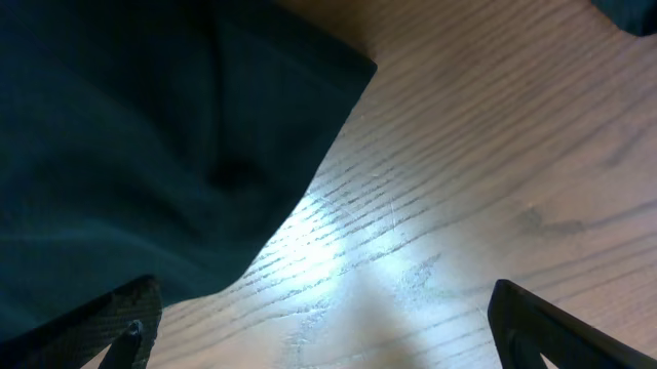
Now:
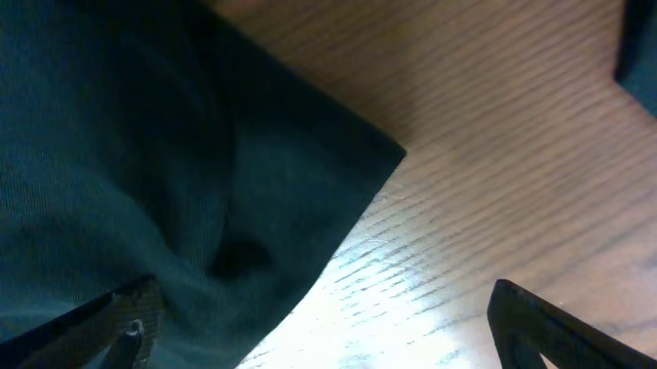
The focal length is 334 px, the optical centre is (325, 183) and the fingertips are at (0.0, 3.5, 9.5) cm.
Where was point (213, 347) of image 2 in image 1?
[220, 253]
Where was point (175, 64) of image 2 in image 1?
out of view
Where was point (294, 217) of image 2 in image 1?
[280, 136]
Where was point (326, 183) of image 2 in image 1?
[306, 99]
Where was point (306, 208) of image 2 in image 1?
[290, 127]
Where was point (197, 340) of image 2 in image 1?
[206, 247]
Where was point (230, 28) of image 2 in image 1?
out of view
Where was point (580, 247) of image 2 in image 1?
[546, 152]
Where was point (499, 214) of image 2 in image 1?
[469, 125]
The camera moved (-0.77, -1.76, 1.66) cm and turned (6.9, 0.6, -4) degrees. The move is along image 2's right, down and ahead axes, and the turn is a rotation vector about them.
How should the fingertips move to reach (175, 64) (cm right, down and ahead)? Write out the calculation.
In image 1: out of view, so can't triangulate
Depth ≈ 11.3 cm
Right of the camera = (x − centre x) × depth ÷ focal length = (175 − 325) × 11.3 ÷ 334 = -5.1 cm
Down from the camera = (y − centre y) × depth ÷ focal length = (64 − 183) × 11.3 ÷ 334 = -4.0 cm
Offset = (right, down, depth) − fingertips = (-5.1, -4.0, 11.3) − (0.0, 3.5, 9.5) = (-5.1, -7.5, 1.8) cm
Is that point where the fingertips would close? no
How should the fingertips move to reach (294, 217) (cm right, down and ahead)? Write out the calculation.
In image 1: (280, 136)
Lens distortion: small
Corrected for the turn = (280, 136) rotated by (-6.9, -0.6, 4) degrees = (279, 173)
Shift in y = 173 − 217 = -44 px
Pixels from centre = 173 − 183 = -10 px
Depth = (focal length × move down − pixels from centre × move ahead) ÷ shift = (334 × (-1.76) − (-10) × 1.66) ÷ (-44) = (-587.84 − (-16.6)) ÷ (-44) = -571.24 ÷ (-44) = 13.0 cm
Right of the camera = (x − centre x) × depth ÷ focal length = (294 − 325) × 13.0 ÷ 334 = -1.2 cm
Down from the camera = (y − centre y) × depth ÷ focal length = (217 − 183) × 13.0 ÷ 334 = 1.3 cm
Offset = (right, down, depth) − fingertips = (-1.2, 1.3, 13.0) − (0.0, 3.5, 9.5) = (-1.2, -2.2, 3.5) cm
Is that point where the fingertips would close? no
